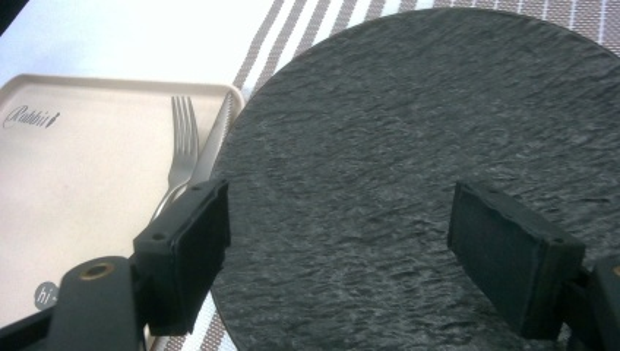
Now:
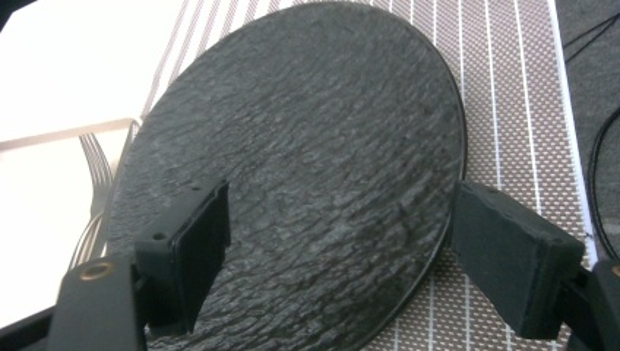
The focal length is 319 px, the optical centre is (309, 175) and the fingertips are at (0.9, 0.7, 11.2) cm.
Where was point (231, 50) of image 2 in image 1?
[367, 40]
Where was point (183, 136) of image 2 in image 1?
[295, 125]
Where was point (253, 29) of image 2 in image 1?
[399, 23]
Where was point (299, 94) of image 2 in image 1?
[449, 111]
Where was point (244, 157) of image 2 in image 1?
[372, 167]
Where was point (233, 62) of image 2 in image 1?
[367, 54]
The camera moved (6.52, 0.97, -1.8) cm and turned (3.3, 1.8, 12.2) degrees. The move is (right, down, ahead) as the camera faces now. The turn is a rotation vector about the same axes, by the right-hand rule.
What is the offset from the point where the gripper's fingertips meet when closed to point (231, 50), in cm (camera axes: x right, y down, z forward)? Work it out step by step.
In image 1: (367, 40)
Lens distortion: small
Corrected for the turn = (367, 40) rotated by (-3.3, -1.8, -12.2) degrees = (329, 54)
Disparity in x = 329 - 231 = 98 px
Pixels from centre = 329 - 309 = 20 px
Depth = (focal length * move right - pixels from centre * move ahead) / disparity = (319 * 6.52 - 20 * (-1.8)) / 98 = (2079.88 - (-36)) / 98 = 2115.88 / 98 = 21.6 cm
Right of the camera = (x - centre x) * depth / focal length = (231 - 309) * 21.6 / 319 = -5.3 cm
Down from the camera = (y - centre y) * depth / focal length = (50 - 175) * 21.6 / 319 = -8.5 cm
Offset = (right, down, depth) - fingertips = (-5.3, -8.5, 21.6) - (0.9, 0.7, 11.2) = (-6.2, -9.2, 10.4) cm
If I closed now, would that point be between the fingertips? no
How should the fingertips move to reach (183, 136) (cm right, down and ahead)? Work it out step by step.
In image 1: (295, 125)
Lens distortion: small
Corrected for the turn = (295, 125) rotated by (-3.3, -1.8, -12.2) degrees = (277, 149)
Disparity in x = 277 - 183 = 94 px
Pixels from centre = 277 - 309 = -32 px
Depth = (focal length * move right - pixels from centre * move ahead) / disparity = (319 * 6.52 - (-32) * (-1.8)) / 94 = (2079.88 - 57.6) / 94 = 2022.28 / 94 = 21.5 cm
Right of the camera = (x - centre x) * depth / focal length = (183 - 309) * 21.5 / 319 = -8.5 cm
Down from the camera = (y - centre y) * depth / focal length = (136 - 175) * 21.5 / 319 = -2.6 cm
Offset = (right, down, depth) - fingertips = (-8.5, -2.6, 21.5) - (0.9, 0.7, 11.2) = (-9.4, -3.3, 10.3) cm
If I closed now, would that point be between the fingertips? no
